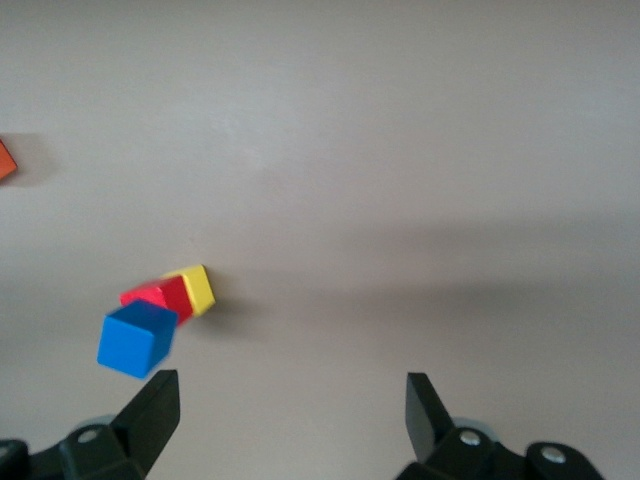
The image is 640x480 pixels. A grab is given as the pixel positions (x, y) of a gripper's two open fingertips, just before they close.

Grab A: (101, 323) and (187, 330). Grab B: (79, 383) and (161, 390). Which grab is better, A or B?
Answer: A

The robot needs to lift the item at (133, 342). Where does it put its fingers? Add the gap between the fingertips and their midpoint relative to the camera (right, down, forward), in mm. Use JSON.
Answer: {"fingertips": [[117, 296], [171, 367]], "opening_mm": 87, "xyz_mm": [-173, 88, 374]}

